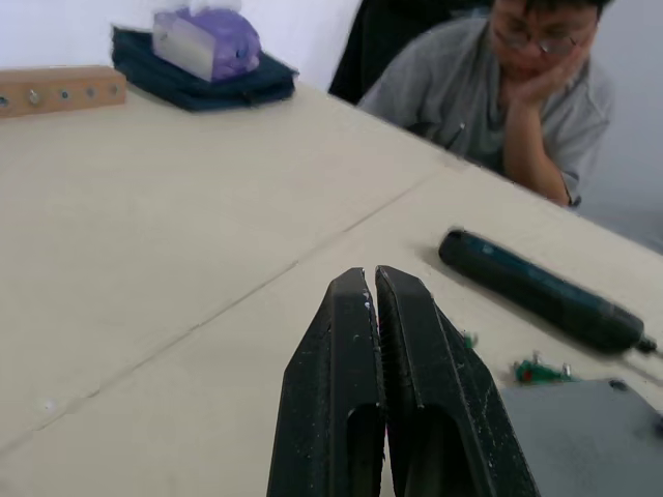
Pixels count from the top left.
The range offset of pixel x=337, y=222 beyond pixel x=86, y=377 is 8 inches.
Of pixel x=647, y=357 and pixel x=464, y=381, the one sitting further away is pixel x=647, y=357.
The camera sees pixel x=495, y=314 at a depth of 14 inches.
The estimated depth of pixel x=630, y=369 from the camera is 13 inches.
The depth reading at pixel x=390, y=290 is 3 inches.
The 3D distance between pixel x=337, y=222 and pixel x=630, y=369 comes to 11 inches.
